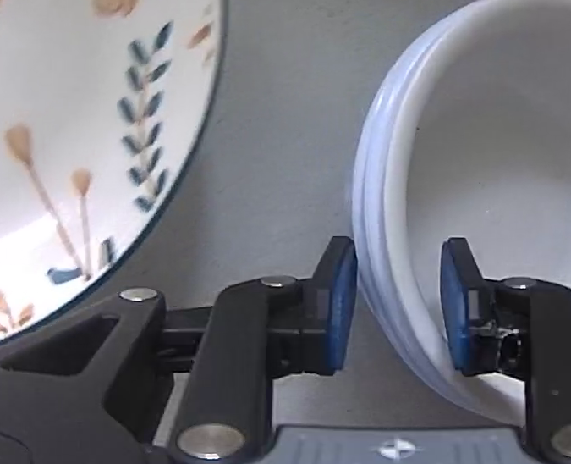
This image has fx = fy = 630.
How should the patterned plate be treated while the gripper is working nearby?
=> Keep the gripper's arms from knocking or scraping it, as it could chip or slide.
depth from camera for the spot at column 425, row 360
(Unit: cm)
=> 13
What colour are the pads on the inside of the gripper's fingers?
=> The finger pads are blue.
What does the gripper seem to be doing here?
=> It seems to be getting ready to grip the rim of the white bowls on the right.
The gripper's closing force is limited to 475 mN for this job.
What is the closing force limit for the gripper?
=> The closing force limit is 475 mN.
